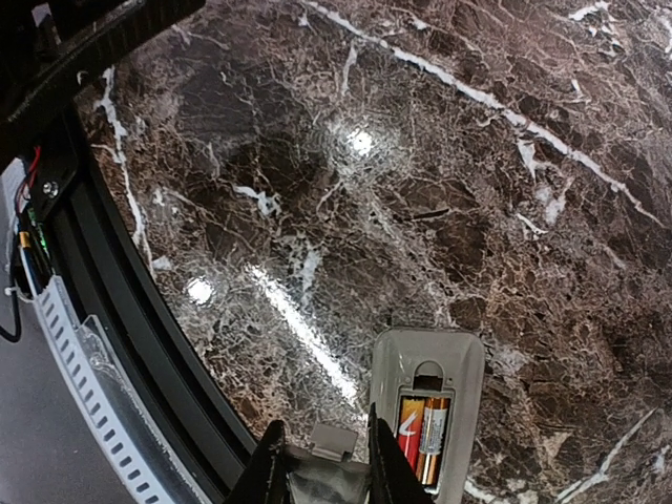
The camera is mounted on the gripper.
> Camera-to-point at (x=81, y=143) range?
Roughly 233 millimetres from the viewpoint.
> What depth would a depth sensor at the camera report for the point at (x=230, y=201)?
Estimated at 191 millimetres.
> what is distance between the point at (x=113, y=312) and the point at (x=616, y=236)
298 millimetres
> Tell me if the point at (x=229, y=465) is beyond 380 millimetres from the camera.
no
